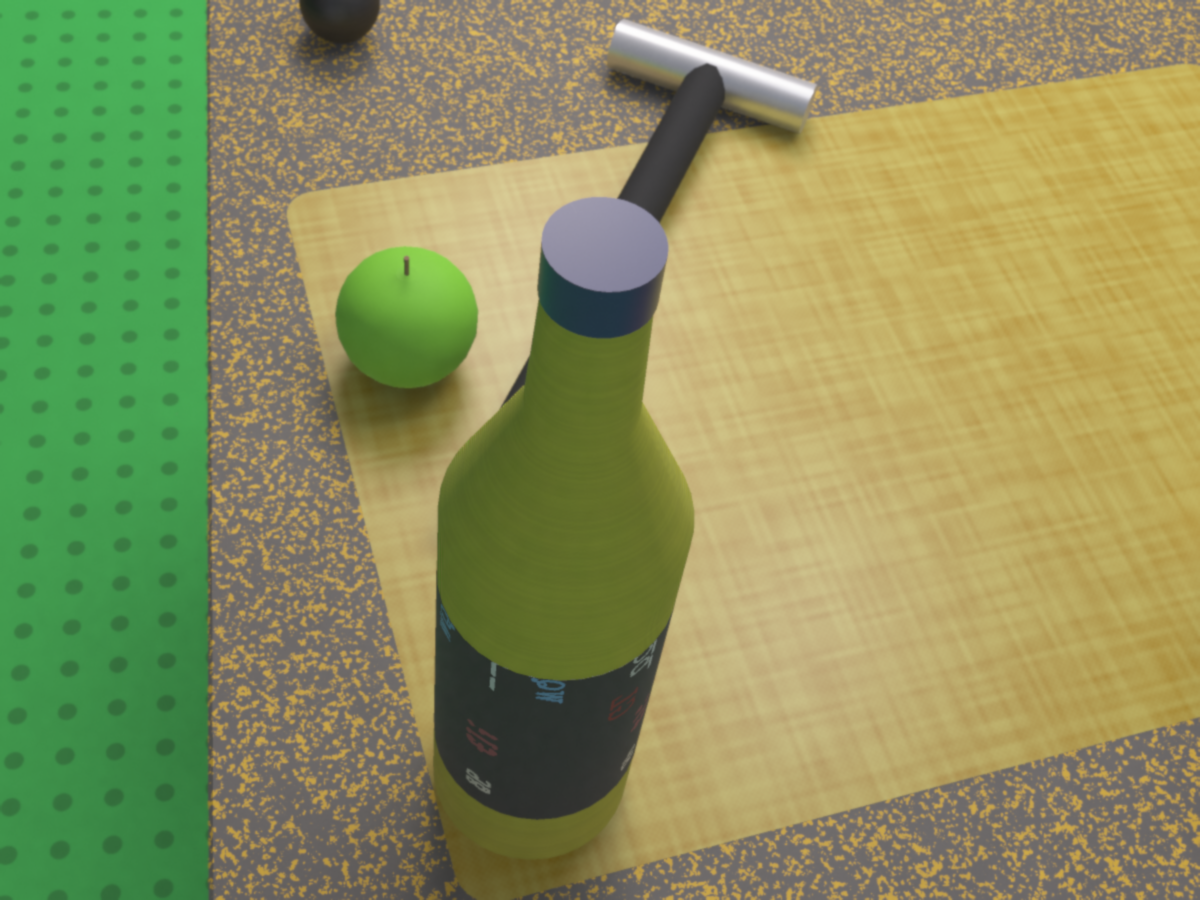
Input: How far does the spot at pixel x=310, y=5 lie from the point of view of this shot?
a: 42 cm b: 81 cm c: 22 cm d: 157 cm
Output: b: 81 cm
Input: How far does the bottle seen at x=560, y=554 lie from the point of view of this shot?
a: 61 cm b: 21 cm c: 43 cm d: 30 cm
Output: c: 43 cm
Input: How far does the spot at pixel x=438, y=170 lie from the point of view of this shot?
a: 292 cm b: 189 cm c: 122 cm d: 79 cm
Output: d: 79 cm
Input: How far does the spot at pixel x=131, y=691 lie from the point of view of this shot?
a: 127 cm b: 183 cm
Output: a: 127 cm
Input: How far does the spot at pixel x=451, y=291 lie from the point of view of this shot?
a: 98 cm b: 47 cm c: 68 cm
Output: c: 68 cm
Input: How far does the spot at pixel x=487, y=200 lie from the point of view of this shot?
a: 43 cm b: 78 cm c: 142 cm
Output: b: 78 cm
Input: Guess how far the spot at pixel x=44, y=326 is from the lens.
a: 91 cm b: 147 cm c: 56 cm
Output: b: 147 cm
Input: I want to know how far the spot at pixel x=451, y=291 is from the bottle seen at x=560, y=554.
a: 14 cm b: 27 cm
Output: b: 27 cm
